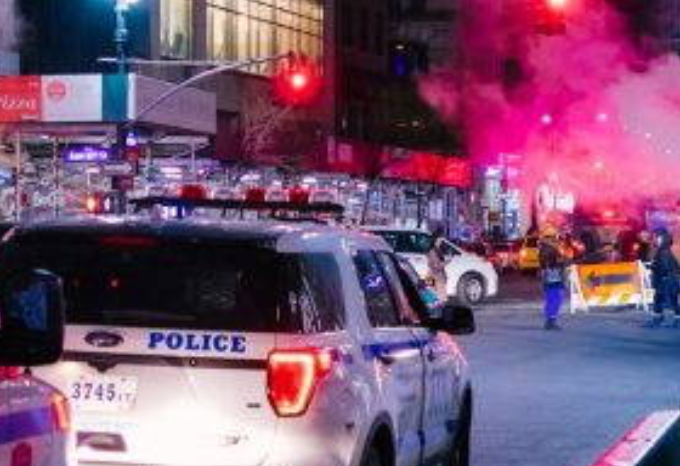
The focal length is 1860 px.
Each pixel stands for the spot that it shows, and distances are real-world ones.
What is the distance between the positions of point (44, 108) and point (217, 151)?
24245 millimetres

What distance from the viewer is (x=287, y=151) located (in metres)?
68.9

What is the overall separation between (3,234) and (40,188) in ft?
129

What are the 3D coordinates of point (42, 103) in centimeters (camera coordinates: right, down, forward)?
(-635, -277, 3990)

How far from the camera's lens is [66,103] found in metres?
40.1

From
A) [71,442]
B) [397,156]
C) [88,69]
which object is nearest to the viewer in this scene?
[71,442]

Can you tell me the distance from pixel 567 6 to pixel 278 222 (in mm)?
20618

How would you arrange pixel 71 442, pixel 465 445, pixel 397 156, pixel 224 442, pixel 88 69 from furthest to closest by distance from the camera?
1. pixel 397 156
2. pixel 88 69
3. pixel 465 445
4. pixel 224 442
5. pixel 71 442

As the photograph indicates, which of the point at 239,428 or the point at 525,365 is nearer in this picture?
the point at 239,428

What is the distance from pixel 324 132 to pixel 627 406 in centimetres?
5703

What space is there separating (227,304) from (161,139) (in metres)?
39.4

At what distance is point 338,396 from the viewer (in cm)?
835

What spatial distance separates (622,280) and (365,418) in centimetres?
3200

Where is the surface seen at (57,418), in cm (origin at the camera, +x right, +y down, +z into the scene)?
(-84, 55, 553)

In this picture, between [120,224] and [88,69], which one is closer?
[120,224]

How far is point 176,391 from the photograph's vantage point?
8.16m

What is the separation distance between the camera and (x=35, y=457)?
5.30 metres

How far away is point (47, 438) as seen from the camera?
5.43 m

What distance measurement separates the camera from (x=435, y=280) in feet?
137

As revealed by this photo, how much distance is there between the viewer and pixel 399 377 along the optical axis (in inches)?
376

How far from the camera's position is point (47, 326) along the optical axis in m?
5.11

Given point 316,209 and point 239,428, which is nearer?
point 239,428

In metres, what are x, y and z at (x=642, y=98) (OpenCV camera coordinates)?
(12.15, -5.41, 74.87)
